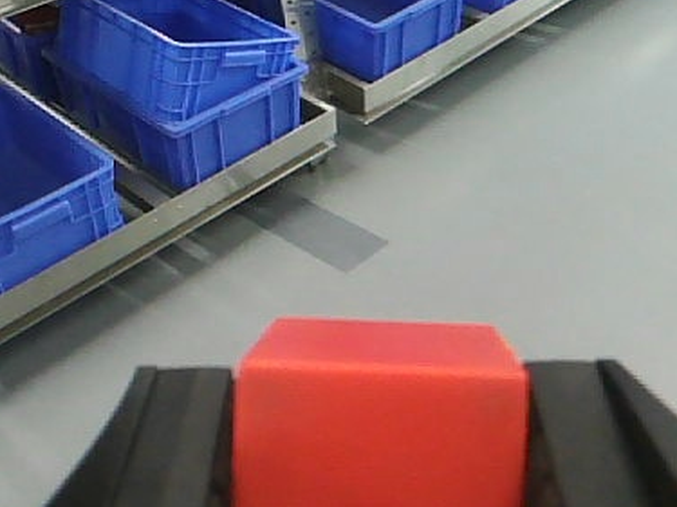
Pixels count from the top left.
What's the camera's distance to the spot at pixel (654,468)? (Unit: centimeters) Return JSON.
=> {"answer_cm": 9.0}
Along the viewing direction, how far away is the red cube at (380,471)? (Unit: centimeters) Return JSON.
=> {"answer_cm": 10.1}
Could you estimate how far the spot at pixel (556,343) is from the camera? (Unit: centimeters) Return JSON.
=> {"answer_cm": 191.3}
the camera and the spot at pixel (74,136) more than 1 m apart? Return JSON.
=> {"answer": true}
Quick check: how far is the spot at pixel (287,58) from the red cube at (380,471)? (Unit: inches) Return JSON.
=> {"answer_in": 53.5}
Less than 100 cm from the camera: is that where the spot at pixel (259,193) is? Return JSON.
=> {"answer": false}
